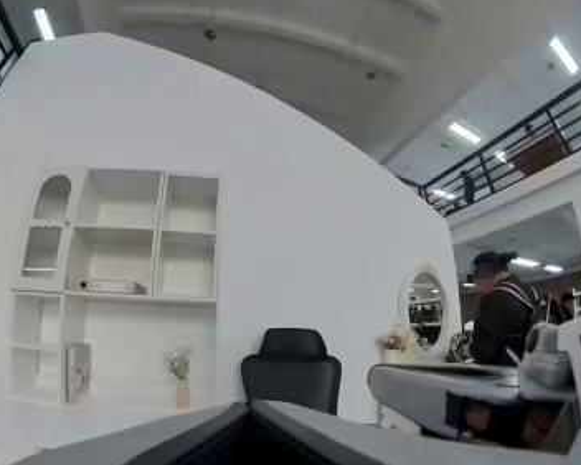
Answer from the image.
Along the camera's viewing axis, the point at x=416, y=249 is 2000 millimeters out.
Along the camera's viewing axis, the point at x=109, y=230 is 1006 millimeters out.
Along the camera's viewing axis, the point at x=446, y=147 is 5331 millimeters out.
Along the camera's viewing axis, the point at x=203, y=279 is 1288 millimeters out.
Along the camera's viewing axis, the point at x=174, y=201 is 1384 millimeters out.
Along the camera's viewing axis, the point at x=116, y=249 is 1168 millimeters out.
